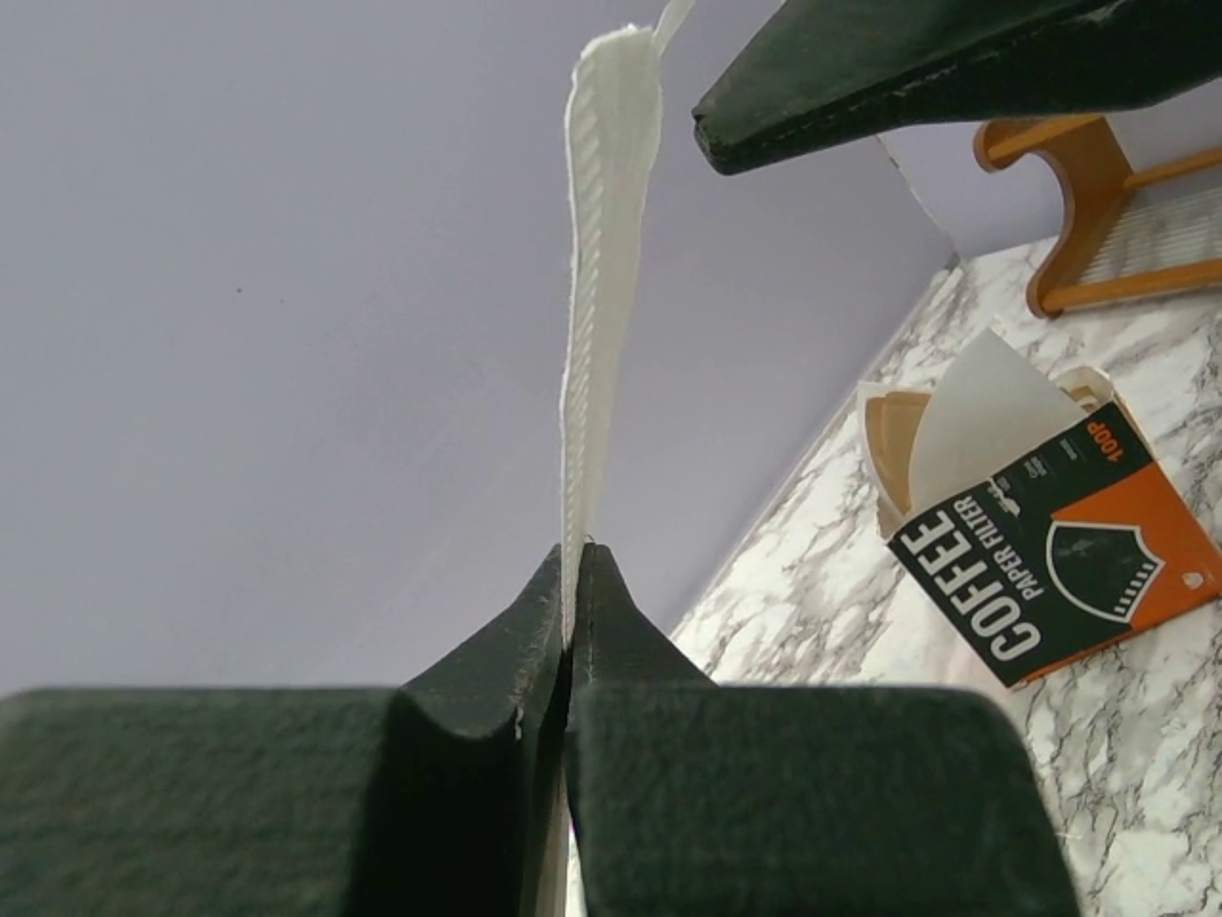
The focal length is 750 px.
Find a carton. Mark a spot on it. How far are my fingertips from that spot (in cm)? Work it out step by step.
Where the fingertips would meet: at (583, 562), depth: about 14.9 cm
Carton: at (1028, 507), depth: about 39.5 cm
Ahead = object depth - fingertip depth = 39.5 - 14.9 = 24.6 cm
Right of the fingertips: about 22.5 cm
Down from the fingertips: about 0.2 cm
Straight-line distance = sqrt(ahead^2 + right^2 + down^2) = sqrt(24.6^2 + 22.5^2 + 0.2^2) = 33.3 cm
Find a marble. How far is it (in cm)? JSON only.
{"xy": [812, 606], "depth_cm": 63.2}
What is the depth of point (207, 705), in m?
0.034
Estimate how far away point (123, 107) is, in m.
0.545
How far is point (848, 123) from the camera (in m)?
0.103
